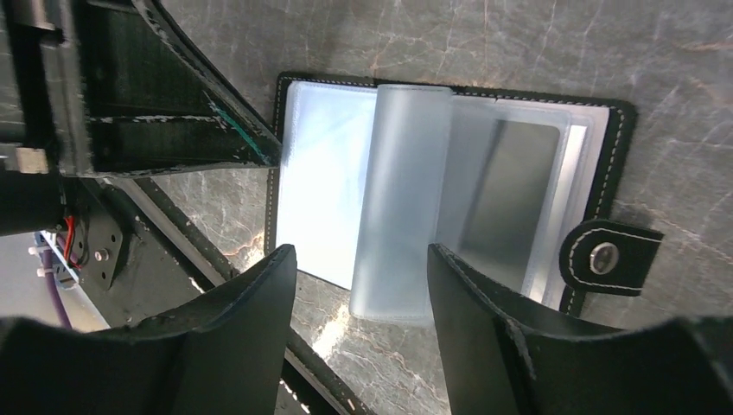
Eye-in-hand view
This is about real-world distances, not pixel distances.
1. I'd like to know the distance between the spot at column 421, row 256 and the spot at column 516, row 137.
6.1 centimetres
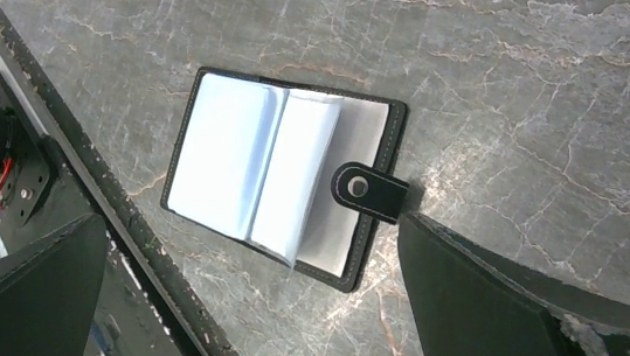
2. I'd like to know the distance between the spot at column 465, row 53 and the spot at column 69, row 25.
37.5 centimetres
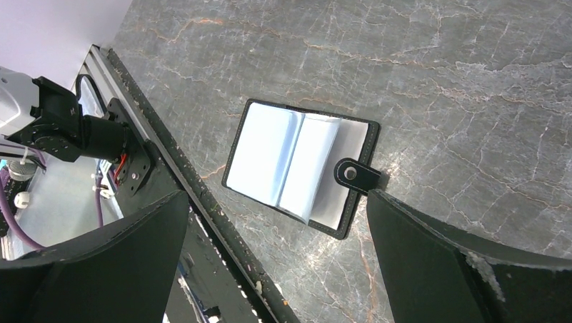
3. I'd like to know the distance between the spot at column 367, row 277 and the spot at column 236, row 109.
23.0 centimetres
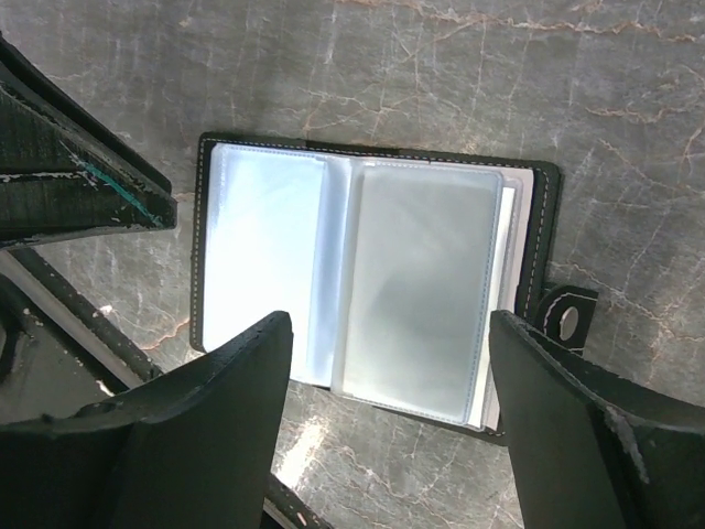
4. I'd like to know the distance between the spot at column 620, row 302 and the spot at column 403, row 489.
11.6 centimetres
